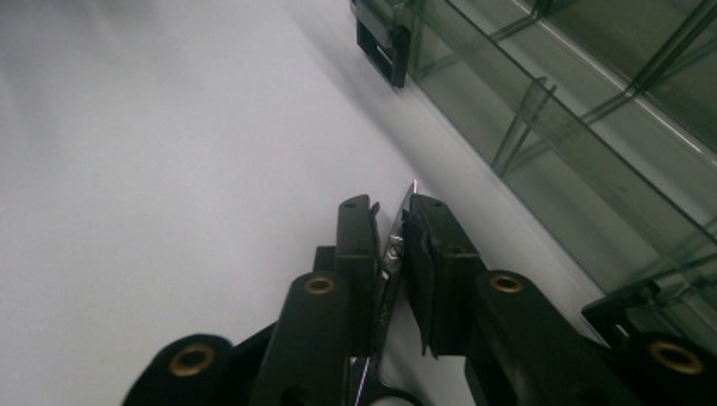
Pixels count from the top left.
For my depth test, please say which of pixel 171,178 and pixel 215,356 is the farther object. pixel 171,178
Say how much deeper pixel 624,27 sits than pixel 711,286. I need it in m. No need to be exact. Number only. 0.05
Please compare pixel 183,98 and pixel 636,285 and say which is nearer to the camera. pixel 636,285
